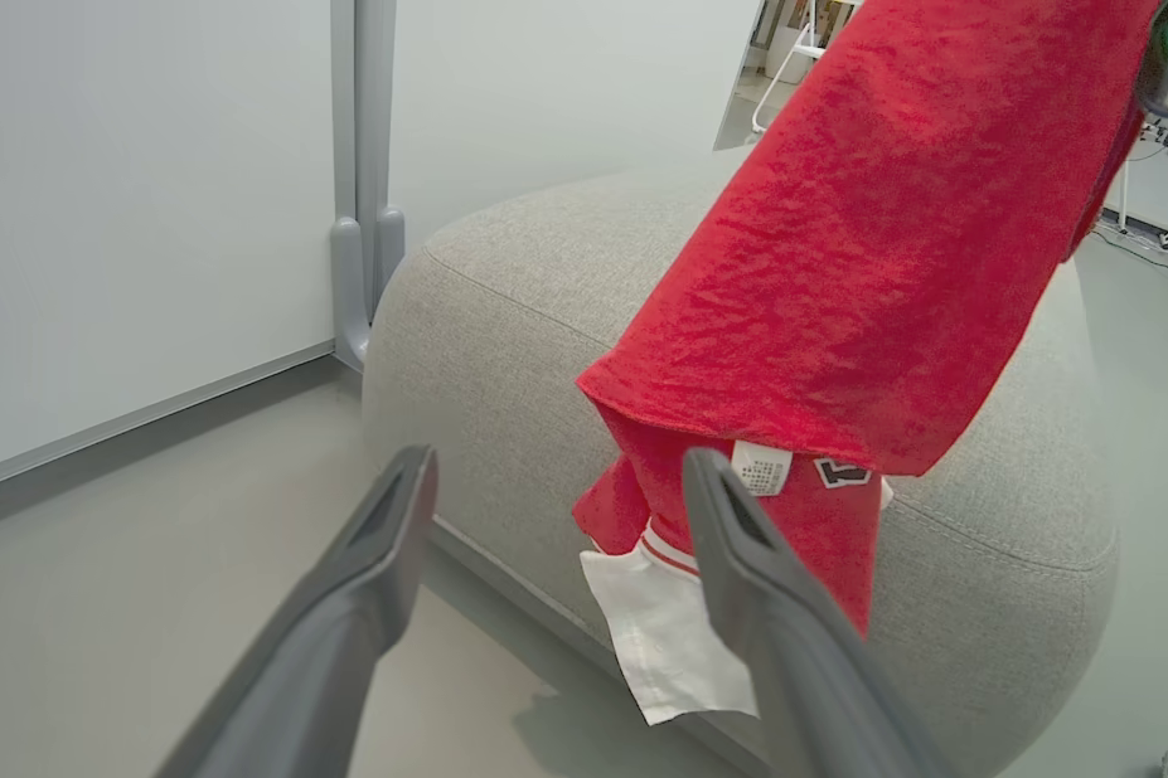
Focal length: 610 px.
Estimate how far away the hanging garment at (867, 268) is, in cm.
23.2
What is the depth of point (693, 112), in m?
1.282
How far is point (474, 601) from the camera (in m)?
0.612
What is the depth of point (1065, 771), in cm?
57.9
